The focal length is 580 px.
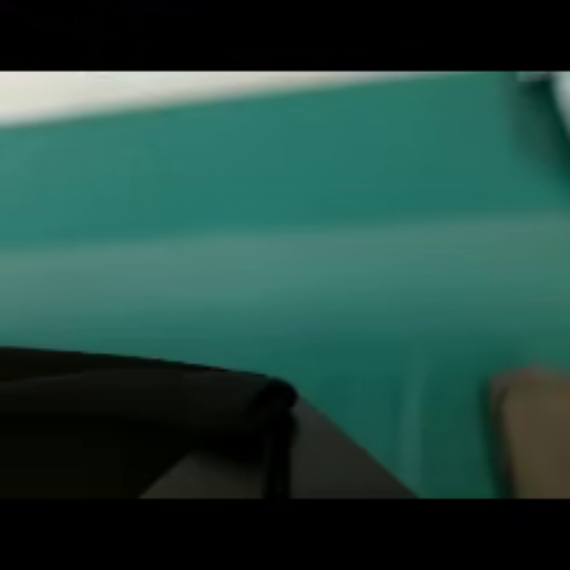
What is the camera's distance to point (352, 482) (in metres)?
0.110

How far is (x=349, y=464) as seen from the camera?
118mm

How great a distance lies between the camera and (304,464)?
0.129 metres

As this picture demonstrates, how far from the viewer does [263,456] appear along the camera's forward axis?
12.1 cm
